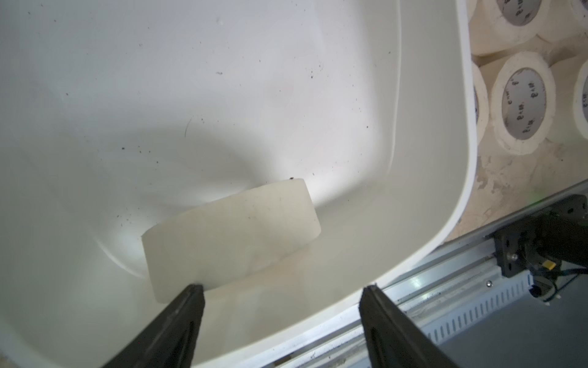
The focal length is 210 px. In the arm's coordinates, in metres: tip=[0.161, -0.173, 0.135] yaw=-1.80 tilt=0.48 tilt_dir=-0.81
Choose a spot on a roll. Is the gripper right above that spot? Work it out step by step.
Roll: pixel (517, 77)
Spot straight below the gripper: (254, 225)
Gap right in the picture ≈ 0.329 m
Gap up in the picture ≈ 0.154 m
Picture right, in the arm's axes = (cos(yaw), sin(yaw)) = (cos(-1.80), sin(-1.80)) = (-0.227, -0.974)
Picture up, in the arm's axes = (-sin(yaw), cos(yaw)) = (0.974, -0.227)
Move = gap right · picture right + gap up · picture up = 0.329 · (-0.227, -0.974) + 0.154 · (0.974, -0.227) = (0.075, -0.355) m
Goal = tip + move = (0.161, -0.173) + (0.075, -0.355) = (0.236, -0.528) m
Distance to move = √(0.075² + (-0.355)²) = 0.363 m
Lined up (within 0.02 m)? 0.363 ≥ 0.02, so no
